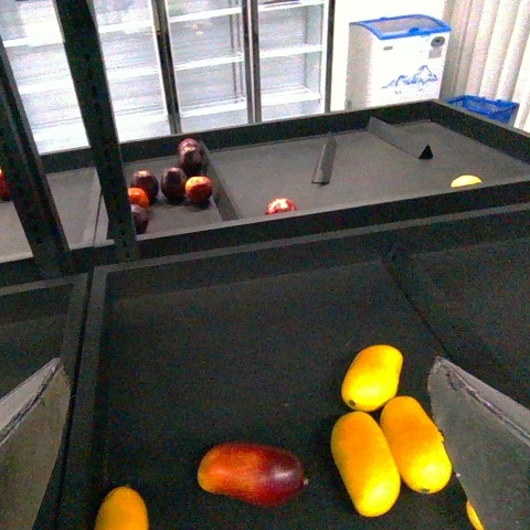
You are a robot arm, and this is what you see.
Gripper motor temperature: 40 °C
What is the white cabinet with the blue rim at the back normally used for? Keeping food frozen or cold
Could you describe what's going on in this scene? A gripper is held over a black display bin holding a few yellow mangoes and one red-orange mango. Behind it are more black bins with some dark red and other fruit. Glass-fronted coolers and a white and blue chest freezer stand in the background.
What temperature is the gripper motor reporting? 40 °C
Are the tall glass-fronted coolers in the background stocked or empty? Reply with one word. Empty
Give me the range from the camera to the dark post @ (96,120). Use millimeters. 730
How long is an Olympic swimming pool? An Olympic swimming pool is 50 metres long.
